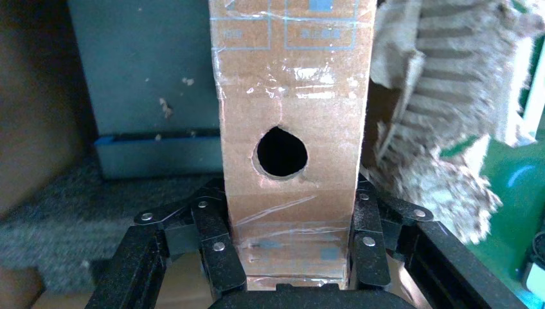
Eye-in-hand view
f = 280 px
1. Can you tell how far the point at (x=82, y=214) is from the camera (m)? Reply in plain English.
Seen from the camera, the point at (x=82, y=214) lies at a depth of 0.243 metres.
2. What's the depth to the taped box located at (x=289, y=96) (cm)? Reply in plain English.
The taped box located at (x=289, y=96) lies at roughly 9.2 centimetres from the camera.
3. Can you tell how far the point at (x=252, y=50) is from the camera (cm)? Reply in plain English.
In this image, the depth of the point at (x=252, y=50) is roughly 8.7 centimetres.
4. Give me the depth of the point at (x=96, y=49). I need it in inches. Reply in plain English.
Measured from the camera, the point at (x=96, y=49) is 9.8 inches away.
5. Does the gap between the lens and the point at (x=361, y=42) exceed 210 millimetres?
no
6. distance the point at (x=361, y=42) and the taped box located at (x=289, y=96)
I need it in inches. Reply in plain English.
The segment joining the point at (x=361, y=42) and the taped box located at (x=289, y=96) has a length of 1.1 inches.
